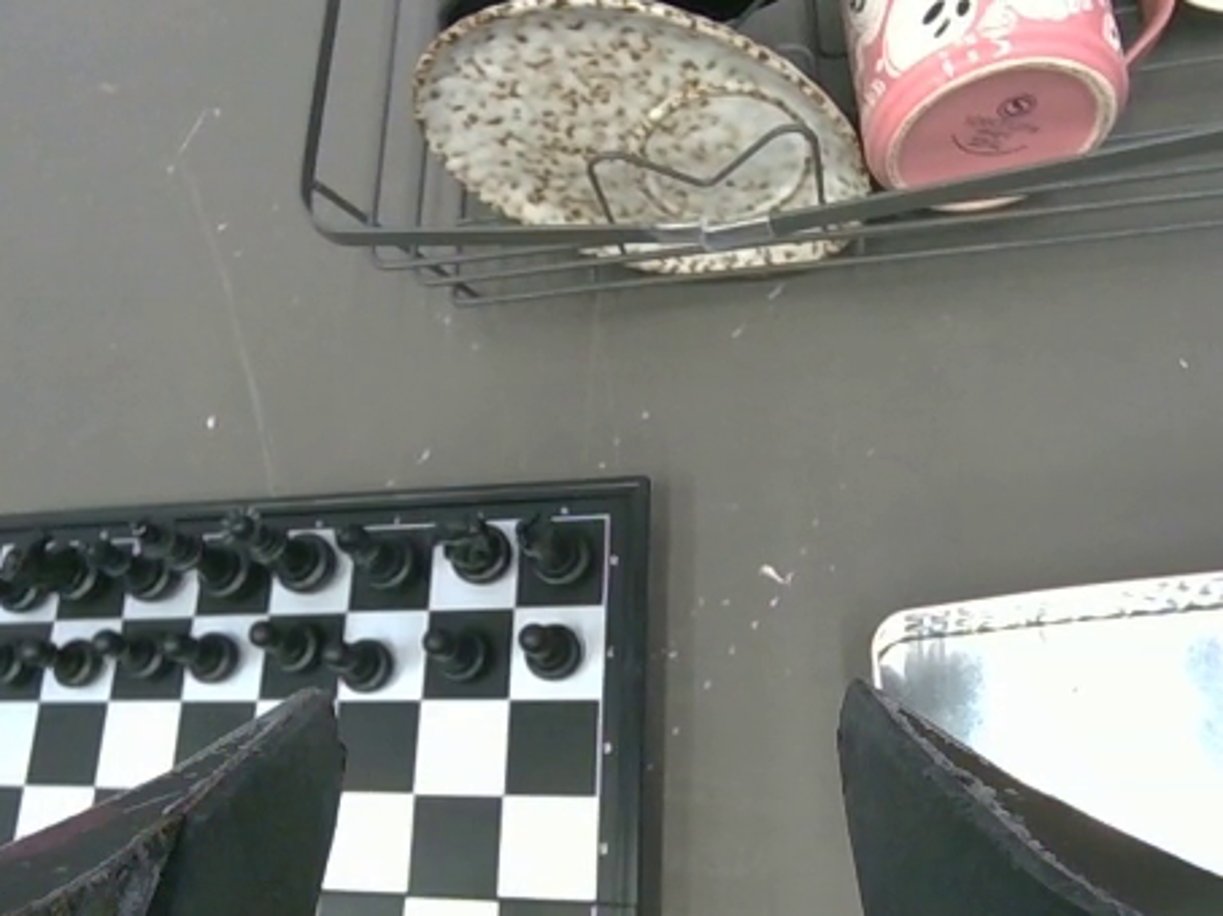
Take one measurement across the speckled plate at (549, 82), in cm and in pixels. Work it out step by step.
Real size ≈ 14.9 cm
Opposite edges: (416, 107), (837, 113)
Size in the image = √((837 − 416)² + (113 − 107)²) = 421 px
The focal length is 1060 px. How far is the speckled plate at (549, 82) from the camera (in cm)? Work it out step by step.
Distance = focal length × real size ÷ size in the image = 1060 × 14.9 ÷ 421 = 37.5 cm
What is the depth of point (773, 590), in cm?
40.5
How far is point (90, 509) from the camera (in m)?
0.496
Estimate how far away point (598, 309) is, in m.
0.459
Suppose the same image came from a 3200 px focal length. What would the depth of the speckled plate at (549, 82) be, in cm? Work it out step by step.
Distance = focal length × real size ÷ size in the image = 3200 × 14.9 ÷ 421 = 113.3 cm
